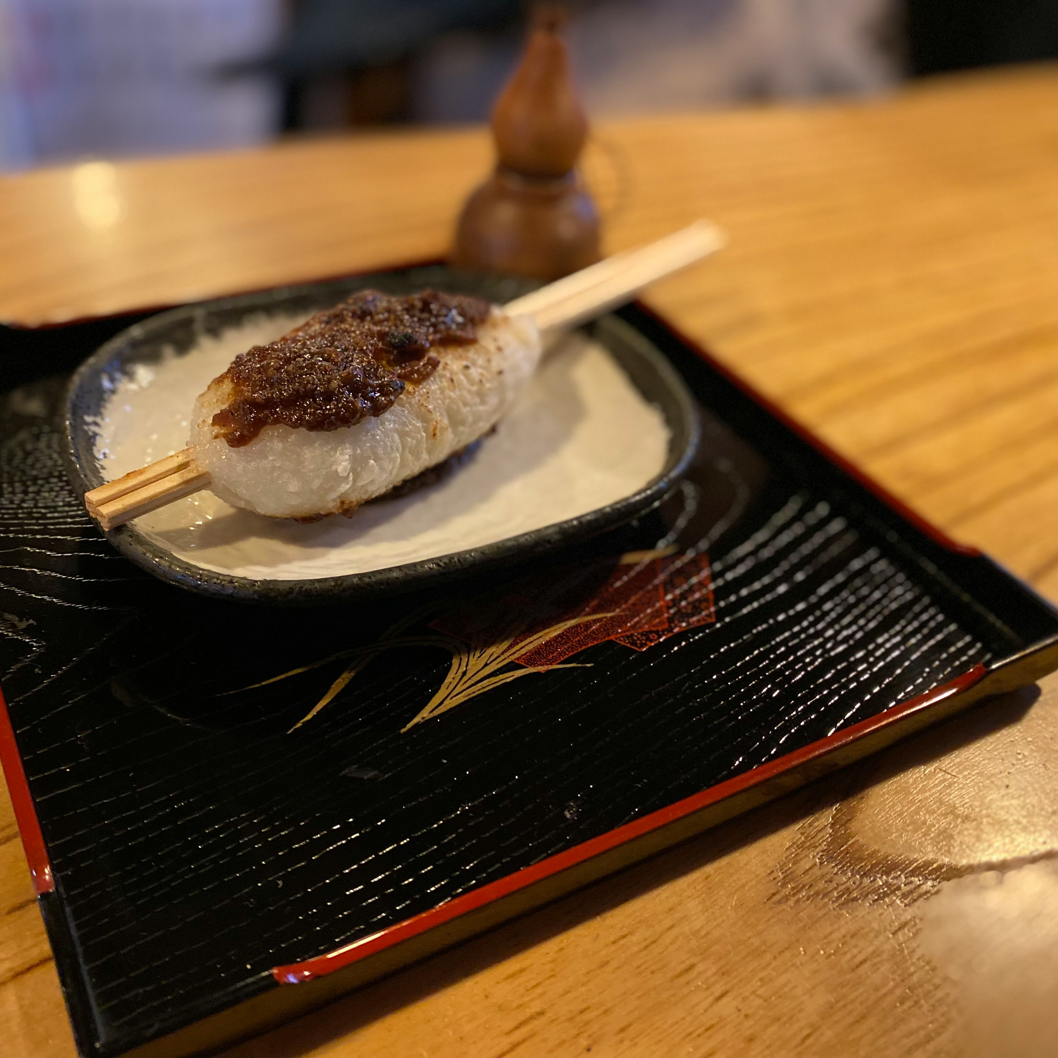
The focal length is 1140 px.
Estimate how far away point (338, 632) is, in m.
0.258
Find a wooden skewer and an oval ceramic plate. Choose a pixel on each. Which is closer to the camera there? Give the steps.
Wooden skewer: pixel (537, 305), depth ≈ 32.3 cm
Oval ceramic plate: pixel (419, 533), depth ≈ 27.8 cm
Depths: 27.8 < 32.3
Closer: oval ceramic plate
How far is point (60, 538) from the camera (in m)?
0.266
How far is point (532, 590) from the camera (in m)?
0.277
